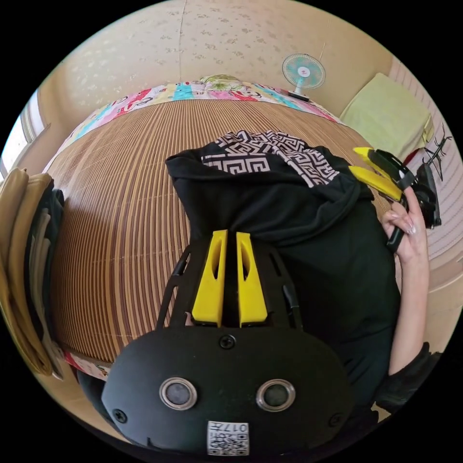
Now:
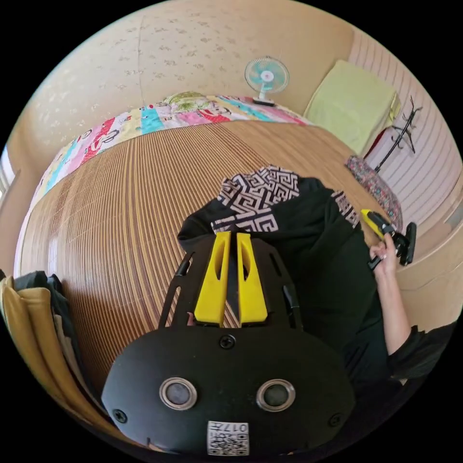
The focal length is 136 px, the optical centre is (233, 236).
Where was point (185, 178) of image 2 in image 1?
[196, 130]
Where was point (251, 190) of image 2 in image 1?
[251, 142]
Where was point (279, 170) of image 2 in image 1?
[286, 135]
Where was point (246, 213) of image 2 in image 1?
[239, 154]
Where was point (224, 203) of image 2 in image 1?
[220, 145]
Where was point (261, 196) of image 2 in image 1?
[259, 146]
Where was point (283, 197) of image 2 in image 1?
[283, 153]
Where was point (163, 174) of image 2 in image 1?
[178, 126]
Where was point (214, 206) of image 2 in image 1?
[211, 147]
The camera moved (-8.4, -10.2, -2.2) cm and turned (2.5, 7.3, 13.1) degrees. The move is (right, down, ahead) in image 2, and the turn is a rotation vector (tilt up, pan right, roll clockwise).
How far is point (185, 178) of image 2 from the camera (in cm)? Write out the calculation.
Match in image 1: (196, 130)
Lens distortion: too large to triangulate
Depth by eye ~ 32.5 cm
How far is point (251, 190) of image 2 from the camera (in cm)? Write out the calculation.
Match in image 1: (251, 142)
Lens distortion: too large to triangulate
Depth by eye ~ 30.5 cm
